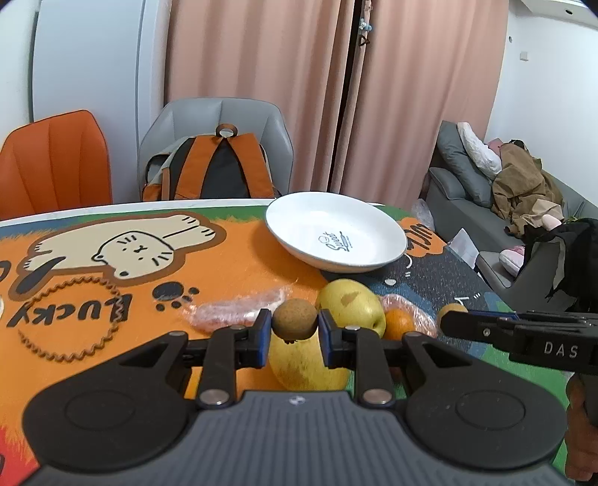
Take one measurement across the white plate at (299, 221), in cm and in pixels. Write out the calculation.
True size ≈ 19.4 cm
Opposite edges: (265, 214), (404, 251)
Size in pixels = sqrt((404 - 265)^2 + (251 - 214)^2) = 144 px
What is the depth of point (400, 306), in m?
0.282
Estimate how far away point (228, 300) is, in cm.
26.6
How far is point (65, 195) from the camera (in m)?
0.716
